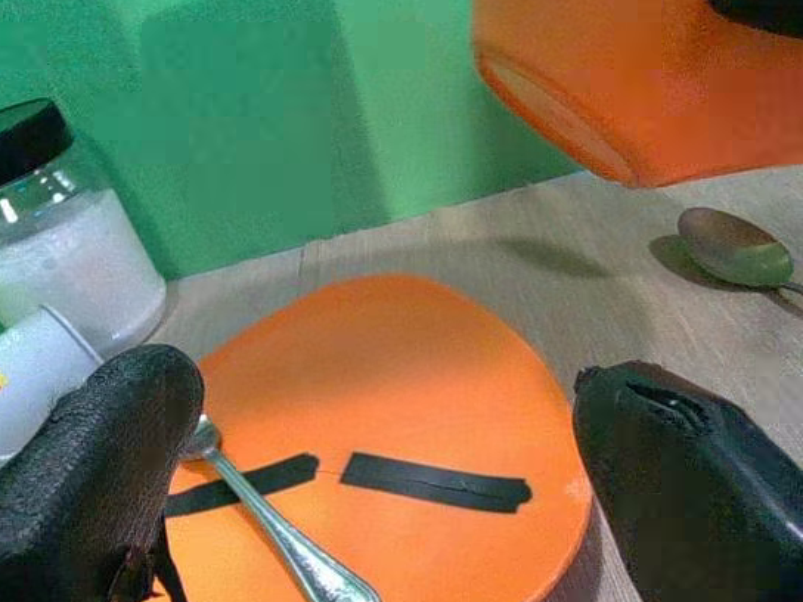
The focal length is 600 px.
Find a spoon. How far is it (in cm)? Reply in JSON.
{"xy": [729, 247], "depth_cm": 30.0}
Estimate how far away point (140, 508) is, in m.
0.08
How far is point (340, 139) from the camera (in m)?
0.41
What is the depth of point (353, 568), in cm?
23.3
